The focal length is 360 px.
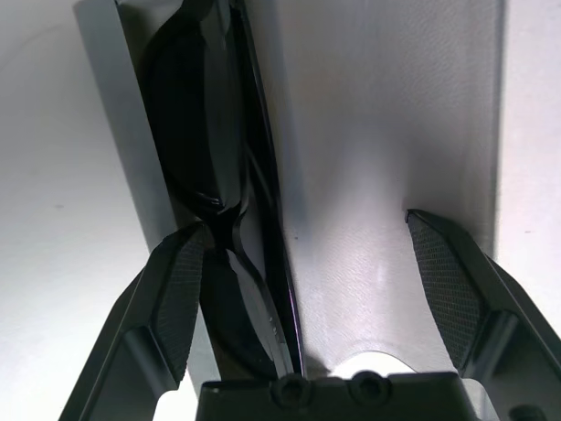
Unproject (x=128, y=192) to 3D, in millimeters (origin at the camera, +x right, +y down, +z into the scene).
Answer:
(-58, -7, 135)

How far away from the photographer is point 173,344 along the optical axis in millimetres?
90

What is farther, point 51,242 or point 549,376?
point 51,242

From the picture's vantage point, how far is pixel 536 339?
0.224 ft

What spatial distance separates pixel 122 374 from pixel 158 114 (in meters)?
0.078

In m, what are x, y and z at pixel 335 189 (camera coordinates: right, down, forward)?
(0.021, -0.008, 0.138)

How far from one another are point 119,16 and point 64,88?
30 mm

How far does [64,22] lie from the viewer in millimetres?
113

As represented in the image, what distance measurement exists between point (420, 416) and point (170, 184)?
3.88 inches

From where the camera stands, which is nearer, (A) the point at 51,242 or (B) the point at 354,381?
(B) the point at 354,381

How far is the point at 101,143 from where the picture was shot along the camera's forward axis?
12.7cm

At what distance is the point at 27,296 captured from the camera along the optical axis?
13.2 centimetres

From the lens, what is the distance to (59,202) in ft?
0.417

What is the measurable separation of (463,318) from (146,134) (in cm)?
10.7

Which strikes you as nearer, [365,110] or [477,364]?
[477,364]

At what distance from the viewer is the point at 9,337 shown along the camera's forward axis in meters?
0.133

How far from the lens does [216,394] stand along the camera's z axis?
0.066 m

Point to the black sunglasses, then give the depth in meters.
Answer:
(195, 129), 0.116 meters
